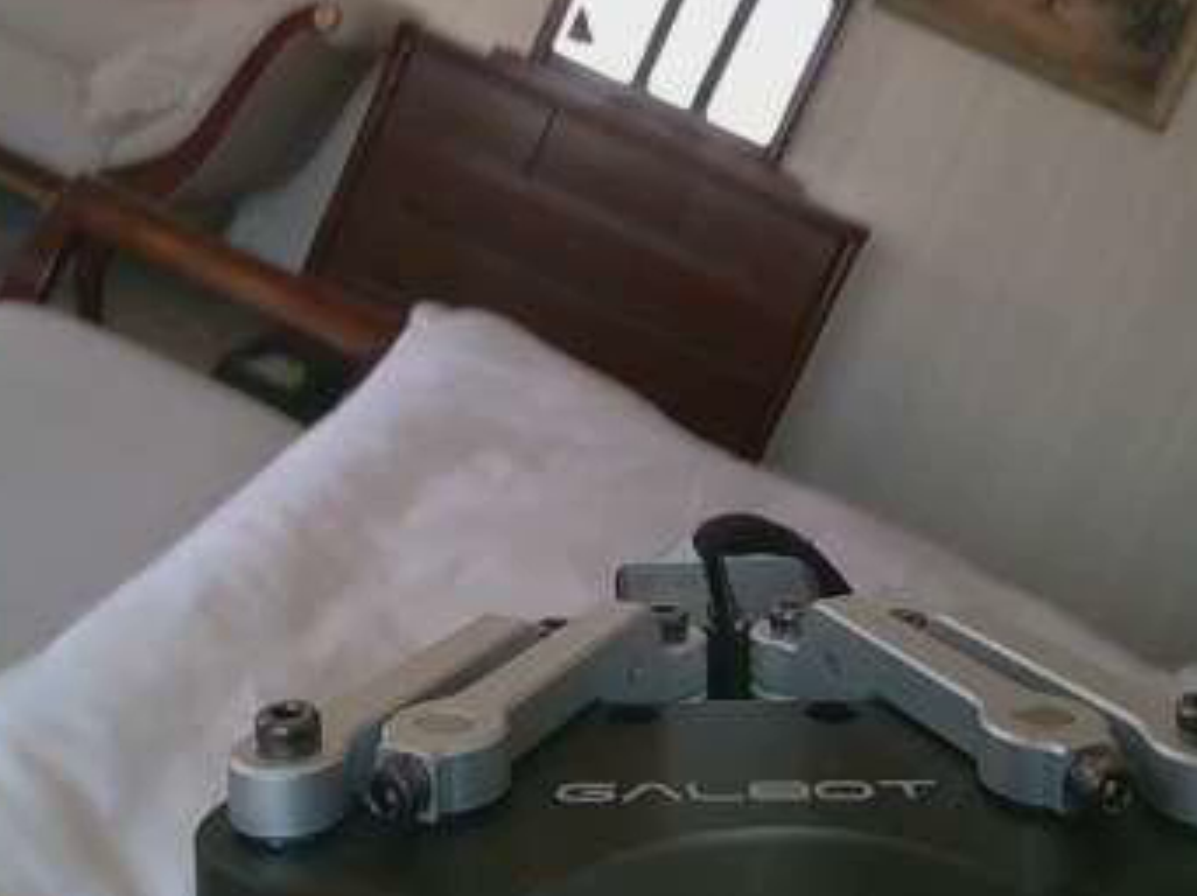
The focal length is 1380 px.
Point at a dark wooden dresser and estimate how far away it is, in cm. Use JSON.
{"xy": [673, 264], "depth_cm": 303.6}
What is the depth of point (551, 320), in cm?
306.9
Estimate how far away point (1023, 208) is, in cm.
341.8
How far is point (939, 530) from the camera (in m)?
3.518
